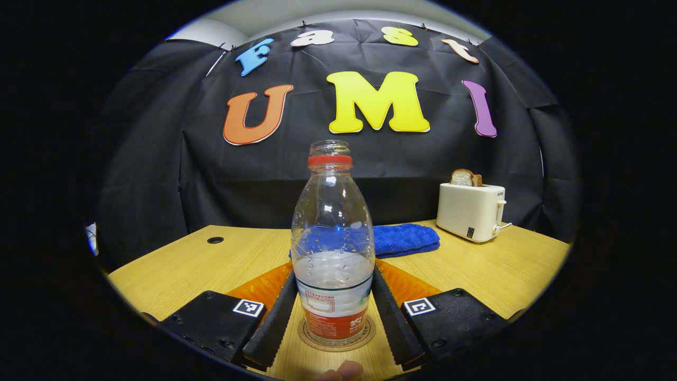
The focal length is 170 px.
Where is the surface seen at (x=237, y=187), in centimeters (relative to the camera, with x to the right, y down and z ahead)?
(-34.5, -2.2, 50.3)

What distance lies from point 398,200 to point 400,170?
10.7cm

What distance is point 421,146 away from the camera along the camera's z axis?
1.545 ft

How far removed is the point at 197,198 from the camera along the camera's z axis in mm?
515

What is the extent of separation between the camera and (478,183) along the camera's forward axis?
333 mm

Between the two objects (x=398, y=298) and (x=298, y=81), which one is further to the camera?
(x=298, y=81)

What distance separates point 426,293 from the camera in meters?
0.074

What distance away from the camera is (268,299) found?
7.5 cm

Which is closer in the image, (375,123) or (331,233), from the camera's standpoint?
(331,233)

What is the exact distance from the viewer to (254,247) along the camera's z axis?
356 mm

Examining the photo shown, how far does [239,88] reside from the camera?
1.646 ft

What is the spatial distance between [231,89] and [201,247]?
0.734 metres

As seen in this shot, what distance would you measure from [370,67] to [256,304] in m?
0.746

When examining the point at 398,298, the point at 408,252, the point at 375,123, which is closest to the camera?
the point at 398,298

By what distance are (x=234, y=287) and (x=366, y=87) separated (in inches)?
27.65

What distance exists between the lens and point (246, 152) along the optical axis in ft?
1.624

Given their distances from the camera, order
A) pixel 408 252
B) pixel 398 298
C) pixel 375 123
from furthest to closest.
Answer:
pixel 375 123 → pixel 408 252 → pixel 398 298

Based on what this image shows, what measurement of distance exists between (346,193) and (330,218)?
0.018 meters

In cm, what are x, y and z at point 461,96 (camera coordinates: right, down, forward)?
(49.2, -43.6, 41.5)

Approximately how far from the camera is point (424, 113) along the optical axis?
458mm

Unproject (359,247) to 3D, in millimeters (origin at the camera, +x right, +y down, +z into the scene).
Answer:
(13, 37, 93)

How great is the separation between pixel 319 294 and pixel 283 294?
0.023m

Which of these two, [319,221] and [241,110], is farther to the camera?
[241,110]
